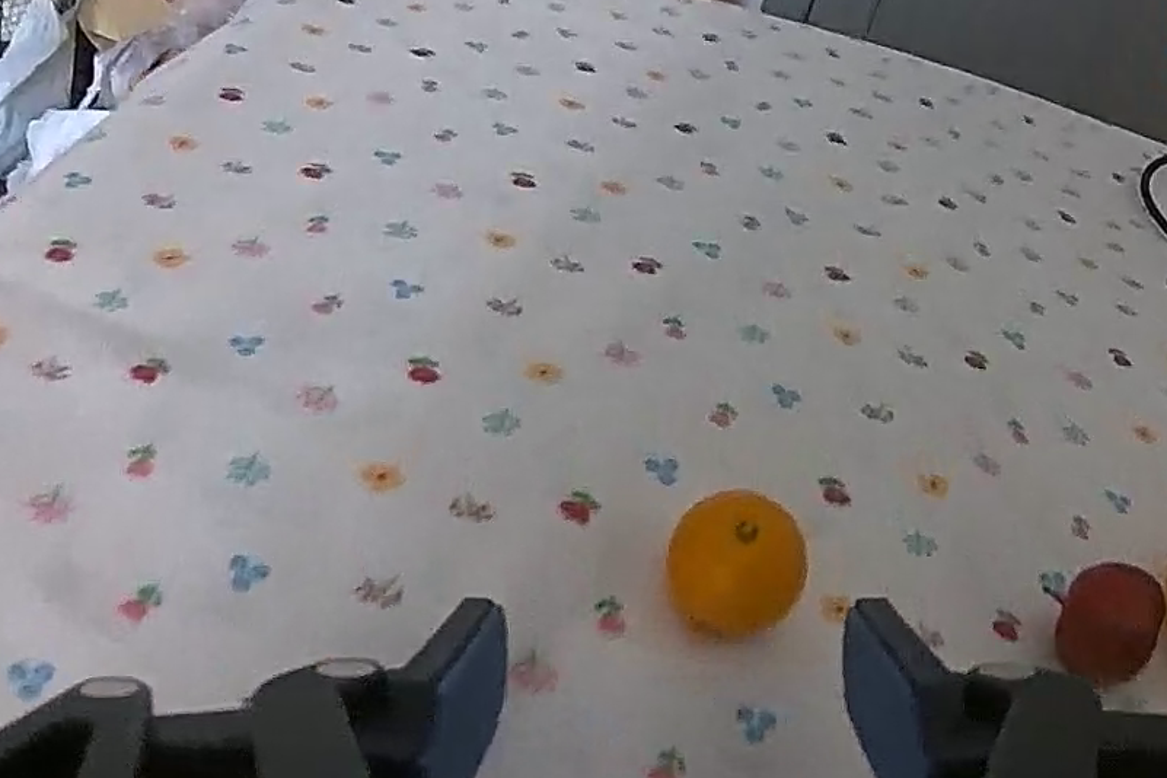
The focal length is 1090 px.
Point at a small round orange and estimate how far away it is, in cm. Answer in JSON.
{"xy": [736, 552], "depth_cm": 18.2}
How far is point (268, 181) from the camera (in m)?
0.258
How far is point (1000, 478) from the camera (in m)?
0.248
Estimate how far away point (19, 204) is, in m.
0.222
